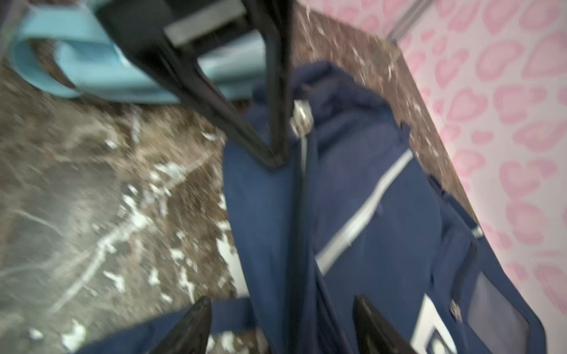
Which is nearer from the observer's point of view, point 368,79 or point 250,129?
point 250,129

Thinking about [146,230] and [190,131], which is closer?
[146,230]

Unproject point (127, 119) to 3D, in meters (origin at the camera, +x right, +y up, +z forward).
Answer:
(-0.164, 0.058, 0.210)

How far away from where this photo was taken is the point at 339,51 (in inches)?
16.88

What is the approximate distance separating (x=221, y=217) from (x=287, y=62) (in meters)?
0.169

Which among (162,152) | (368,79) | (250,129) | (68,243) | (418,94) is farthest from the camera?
(418,94)

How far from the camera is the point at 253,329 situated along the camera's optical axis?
189 millimetres

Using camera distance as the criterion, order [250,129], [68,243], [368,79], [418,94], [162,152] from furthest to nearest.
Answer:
[418,94] > [368,79] > [162,152] > [68,243] > [250,129]

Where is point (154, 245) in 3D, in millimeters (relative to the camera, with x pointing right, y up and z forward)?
(-117, -58, 182)

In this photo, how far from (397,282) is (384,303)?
2.7cm

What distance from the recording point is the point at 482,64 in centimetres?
43.3

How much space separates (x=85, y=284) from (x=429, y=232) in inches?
13.27

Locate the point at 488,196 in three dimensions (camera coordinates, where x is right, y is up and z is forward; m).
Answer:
(0.441, -0.036, 0.422)

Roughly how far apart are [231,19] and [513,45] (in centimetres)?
60.9

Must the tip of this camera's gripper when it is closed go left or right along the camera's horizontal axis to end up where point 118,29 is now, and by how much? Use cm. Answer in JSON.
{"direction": "left", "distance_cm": 5.2}

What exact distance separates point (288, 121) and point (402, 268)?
181 mm

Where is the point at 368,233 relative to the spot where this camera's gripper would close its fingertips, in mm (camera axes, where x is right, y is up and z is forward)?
(82, 1, 94)

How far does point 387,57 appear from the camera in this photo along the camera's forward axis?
51.2 centimetres

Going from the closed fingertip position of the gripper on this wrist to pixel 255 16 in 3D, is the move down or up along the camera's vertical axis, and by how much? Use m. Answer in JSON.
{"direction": "up", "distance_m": 0.103}

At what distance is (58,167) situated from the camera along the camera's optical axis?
0.573ft

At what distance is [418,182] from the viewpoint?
0.255 metres

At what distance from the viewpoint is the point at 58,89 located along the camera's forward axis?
185 mm

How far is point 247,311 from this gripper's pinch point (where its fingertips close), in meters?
0.123

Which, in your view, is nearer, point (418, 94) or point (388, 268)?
point (388, 268)

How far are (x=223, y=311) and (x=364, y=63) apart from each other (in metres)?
0.513

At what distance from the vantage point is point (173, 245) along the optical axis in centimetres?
18.7

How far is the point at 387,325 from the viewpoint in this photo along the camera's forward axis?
0.232ft
